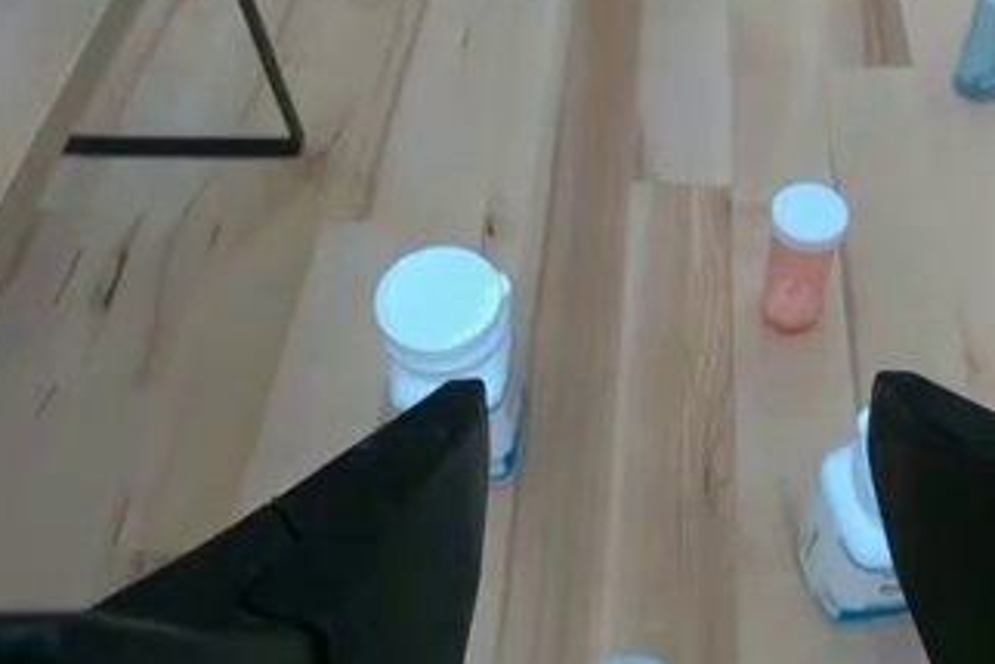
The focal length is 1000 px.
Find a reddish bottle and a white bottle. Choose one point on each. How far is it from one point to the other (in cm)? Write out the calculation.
Reddish bottle: pixel (811, 211), depth ≈ 34.8 cm
White bottle: pixel (440, 294), depth ≈ 30.2 cm
Difference across the image ≈ 12.5 cm
Depth difference = 34.8 - 30.2 = 4.6 cm
Distance = √(difference across the image² + depth difference²) = √(12.5² + 4.6²) = 13.3 cm
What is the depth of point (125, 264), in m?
0.42
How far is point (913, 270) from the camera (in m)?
0.41
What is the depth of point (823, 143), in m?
0.45
